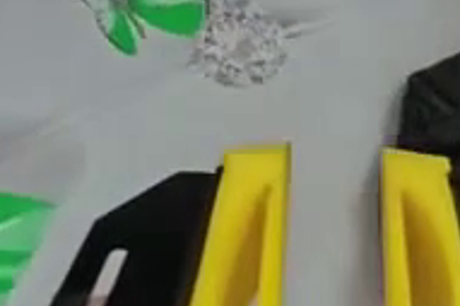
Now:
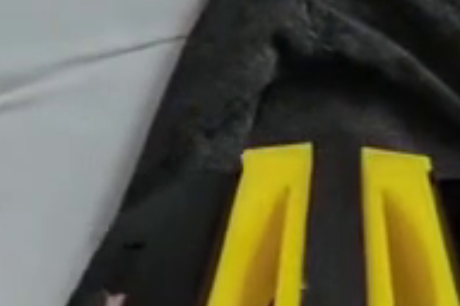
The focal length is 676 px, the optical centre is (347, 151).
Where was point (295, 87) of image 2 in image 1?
out of view
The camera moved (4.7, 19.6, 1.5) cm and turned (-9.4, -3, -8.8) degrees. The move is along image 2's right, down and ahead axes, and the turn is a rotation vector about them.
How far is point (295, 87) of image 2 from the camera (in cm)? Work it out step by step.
Match in image 1: out of view, so can't triangulate
Estimated depth ≈ 21.9 cm
